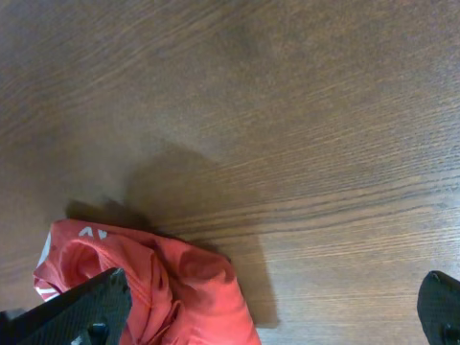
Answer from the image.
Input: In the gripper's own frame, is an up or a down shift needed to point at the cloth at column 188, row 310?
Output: Down.
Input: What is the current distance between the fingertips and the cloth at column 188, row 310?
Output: 22.3 cm.
